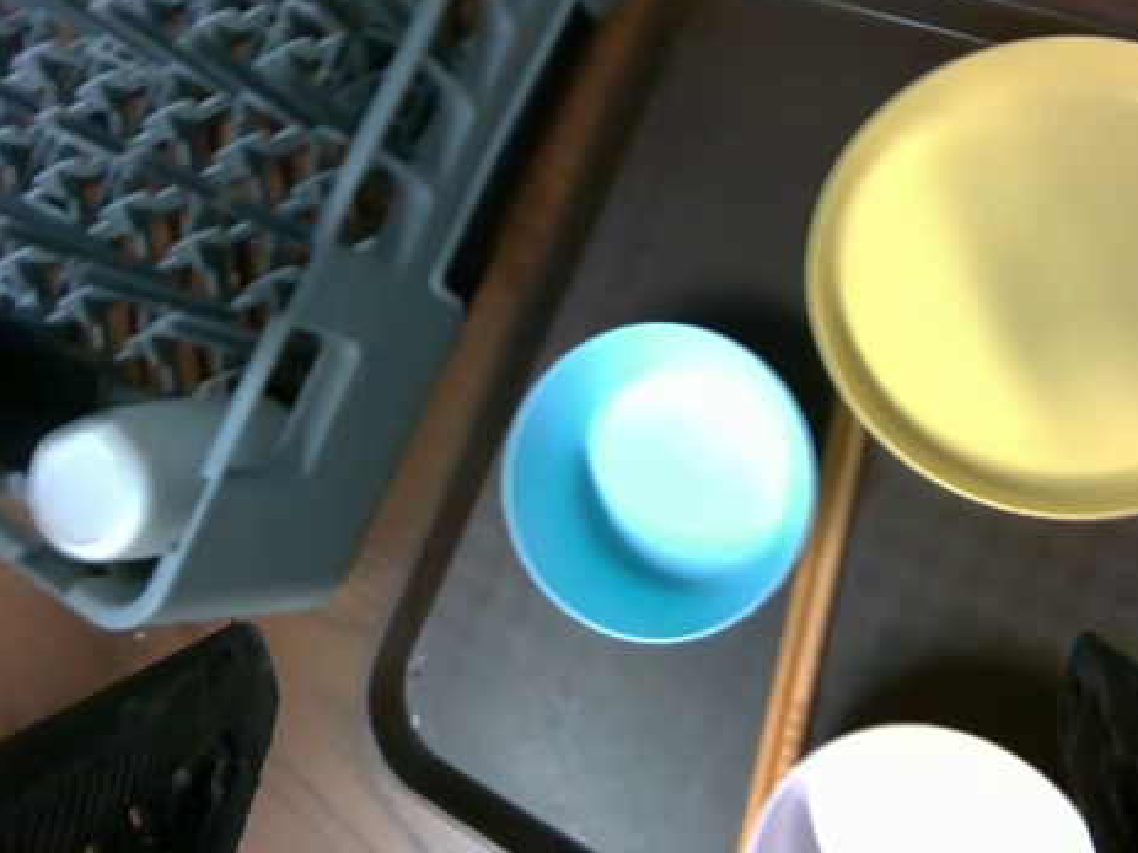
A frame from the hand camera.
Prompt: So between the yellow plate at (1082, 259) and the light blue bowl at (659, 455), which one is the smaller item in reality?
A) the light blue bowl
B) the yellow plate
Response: A

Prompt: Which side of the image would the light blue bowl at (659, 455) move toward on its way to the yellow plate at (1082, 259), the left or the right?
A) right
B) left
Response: A

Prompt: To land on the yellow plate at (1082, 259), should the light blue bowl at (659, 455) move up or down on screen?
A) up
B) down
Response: A

